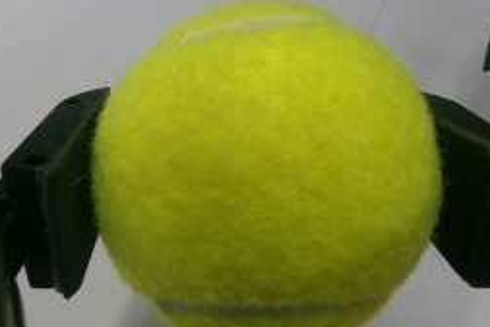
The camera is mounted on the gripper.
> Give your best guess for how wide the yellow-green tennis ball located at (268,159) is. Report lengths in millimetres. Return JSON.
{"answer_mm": 64}
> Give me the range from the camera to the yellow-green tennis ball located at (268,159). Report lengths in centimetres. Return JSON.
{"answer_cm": 6.8}
